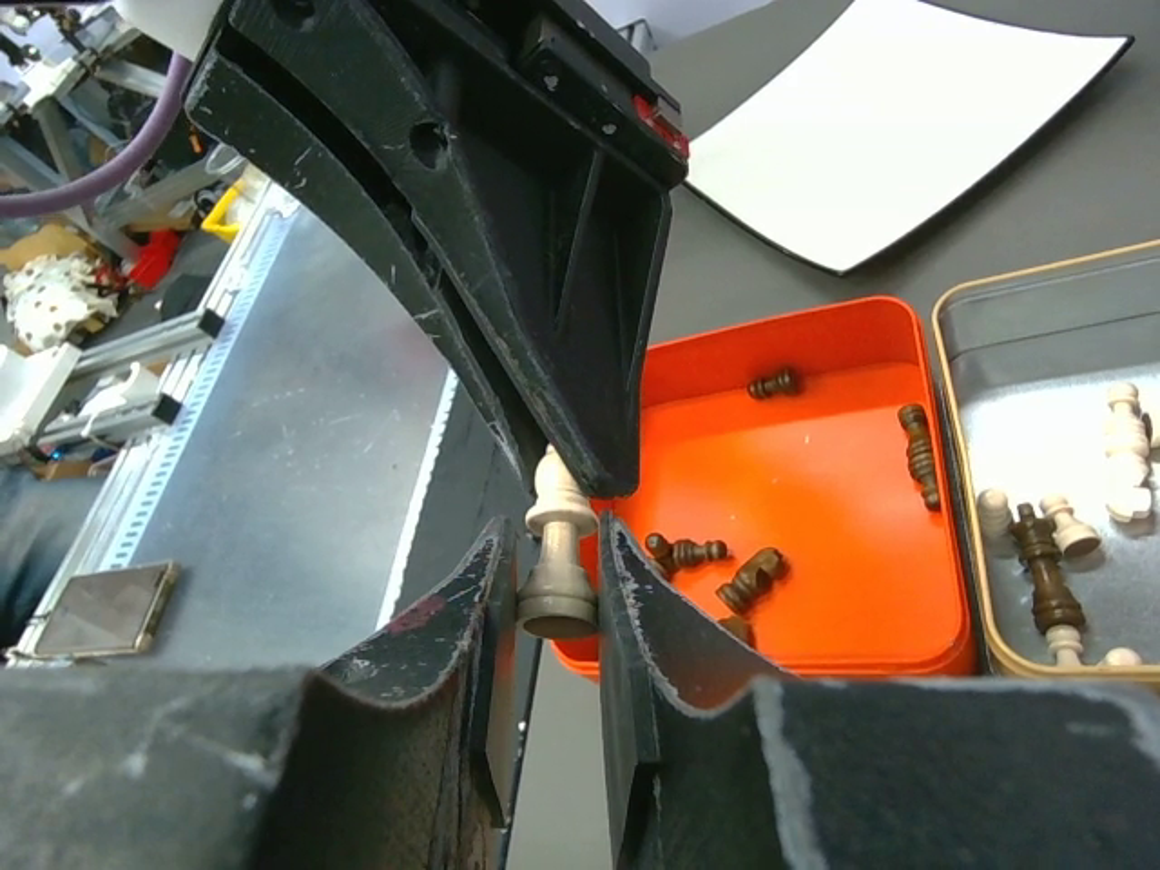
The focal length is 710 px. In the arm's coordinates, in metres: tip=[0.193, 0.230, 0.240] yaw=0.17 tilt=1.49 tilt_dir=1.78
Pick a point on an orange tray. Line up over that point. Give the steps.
Orange tray: pixel (800, 475)
Going straight down, the gripper lands at: (794, 746)
Offset right in the image ≈ 0.026 m
Offset up in the image ≈ 0.136 m
Image right, in the arm's axes = (cos(yaw), sin(yaw)) = (cos(0.17), sin(0.17)) = (0.986, 0.169)
Image up, in the arm's axes = (-sin(yaw), cos(yaw)) = (-0.169, 0.986)
Move = offset right × image right + offset up × image up = 0.026 × (0.986, 0.169) + 0.136 × (-0.169, 0.986) = (0.003, 0.138) m
Target = tip + move = (0.193, 0.230) + (0.003, 0.138) = (0.196, 0.368) m
Length of the move = √(0.003² + 0.138²) = 0.138 m
Lined up before the move (within 0.02 m)? 0.138 ≥ 0.02, so no
